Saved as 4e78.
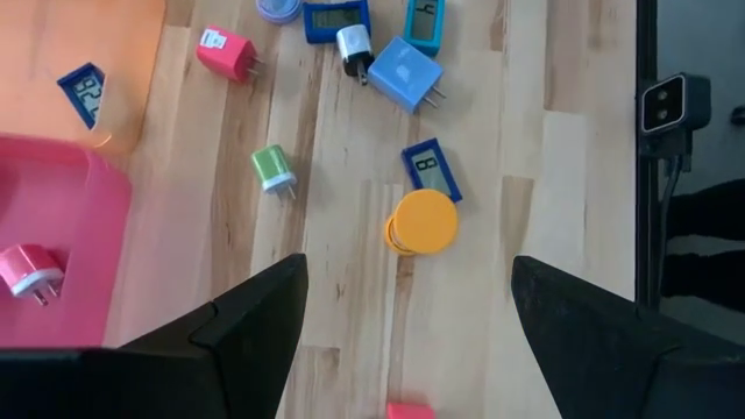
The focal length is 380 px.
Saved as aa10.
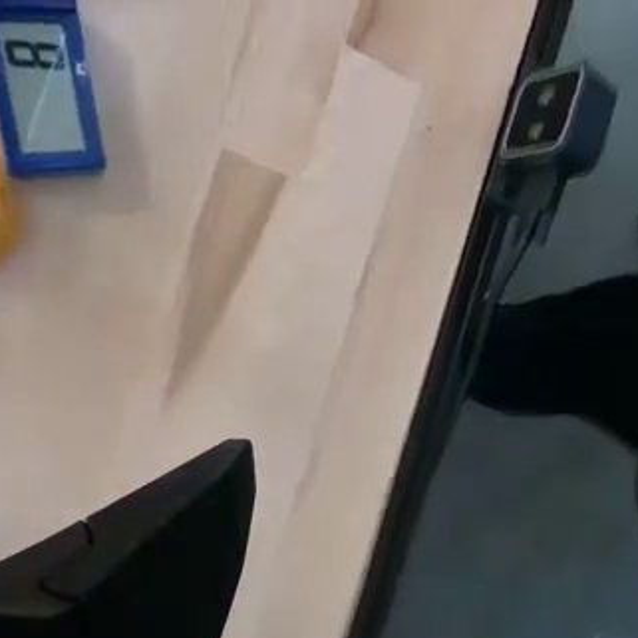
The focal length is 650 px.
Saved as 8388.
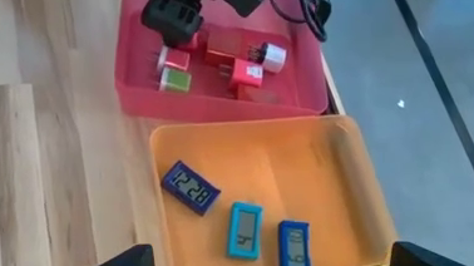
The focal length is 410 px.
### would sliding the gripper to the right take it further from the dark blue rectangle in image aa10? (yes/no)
Yes

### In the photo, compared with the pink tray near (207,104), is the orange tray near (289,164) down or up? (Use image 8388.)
down

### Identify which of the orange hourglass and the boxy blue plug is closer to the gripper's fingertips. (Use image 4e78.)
orange hourglass

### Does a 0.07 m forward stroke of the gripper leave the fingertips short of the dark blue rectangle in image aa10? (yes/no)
Yes

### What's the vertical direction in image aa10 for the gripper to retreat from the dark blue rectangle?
down

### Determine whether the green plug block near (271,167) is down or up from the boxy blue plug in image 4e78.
down

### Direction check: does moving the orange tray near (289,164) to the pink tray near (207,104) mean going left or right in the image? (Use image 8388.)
left

